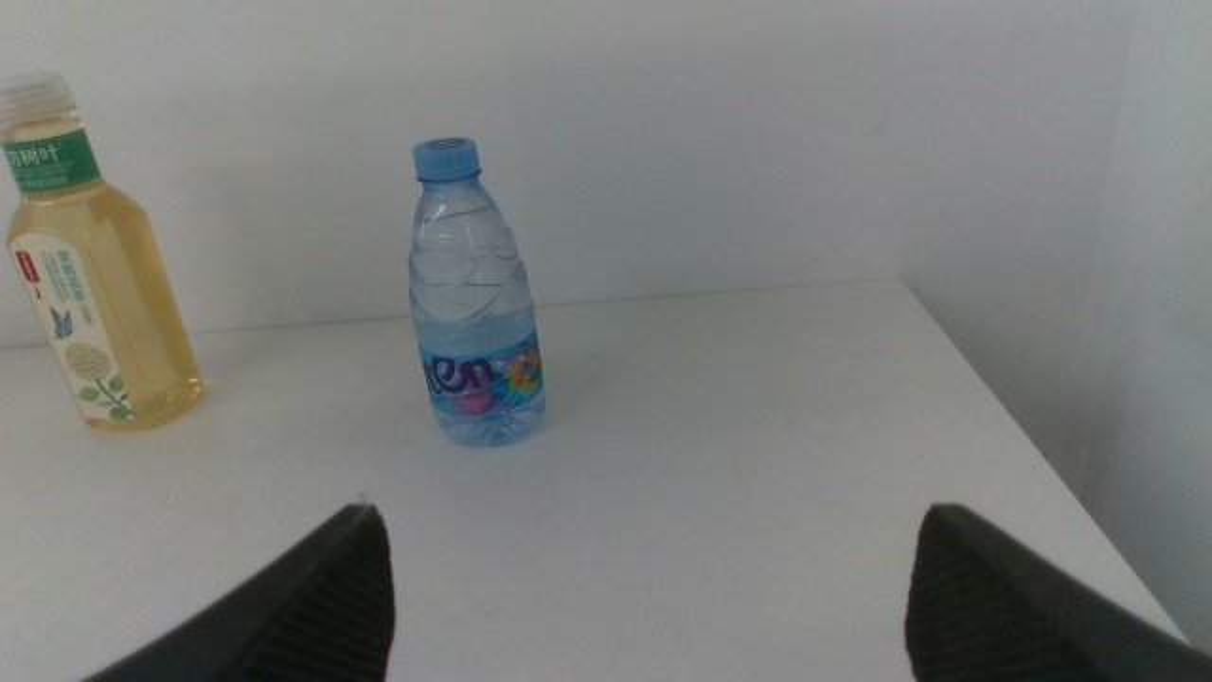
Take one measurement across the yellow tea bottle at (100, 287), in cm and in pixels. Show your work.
Physical size ≈ 20.6 cm
Edges: (14, 86), (160, 425)
Size in the image = √((160 − 14)² + (425 − 86)²) = 369 px
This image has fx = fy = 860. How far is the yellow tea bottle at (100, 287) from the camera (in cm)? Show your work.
Depth = focal length × physical size ÷ size in the image = 860 × 20.6 ÷ 369 = 48.0 cm
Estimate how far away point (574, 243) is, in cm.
63.7
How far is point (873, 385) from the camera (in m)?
0.521
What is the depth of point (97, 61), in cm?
56.9
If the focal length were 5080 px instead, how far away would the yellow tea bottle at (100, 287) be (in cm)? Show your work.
Depth = focal length × physical size ÷ size in the image = 5080 × 20.6 ÷ 369 = 283.6 cm
